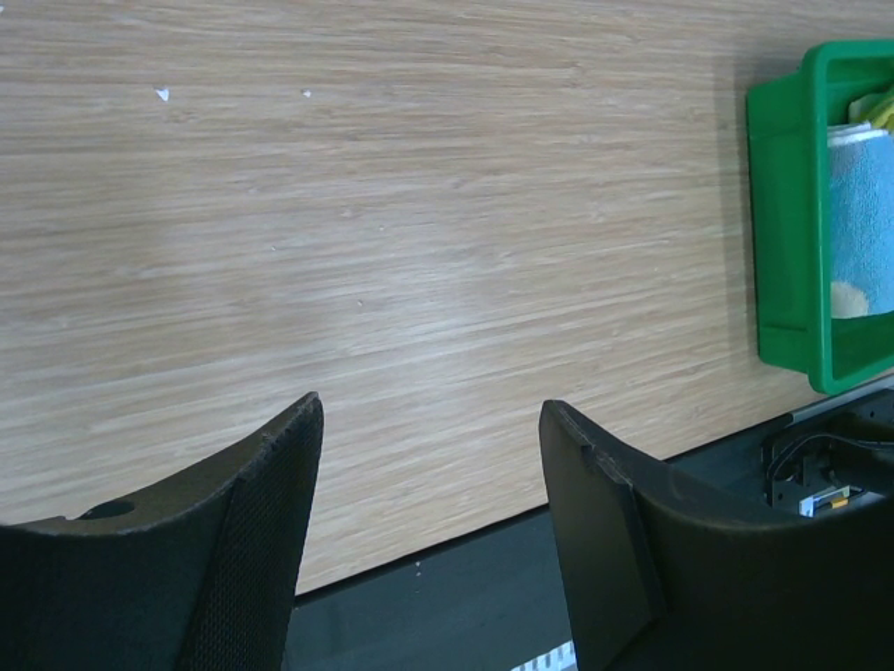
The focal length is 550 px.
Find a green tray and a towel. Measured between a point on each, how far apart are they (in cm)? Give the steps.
Green tray: pixel (792, 108), depth ≈ 37.6 cm
Towel: pixel (861, 153), depth ≈ 39.1 cm
Offset in the image plane ≈ 6.4 cm
Depth offset = 39.1 − 37.6 = 1.5 cm
Total distance = √(offset in the image plane² + depth offset²) = √(6.4² + 1.5²) = 6.6 cm
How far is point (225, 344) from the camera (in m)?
0.27
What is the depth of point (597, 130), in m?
0.36
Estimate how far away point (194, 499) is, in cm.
7.8
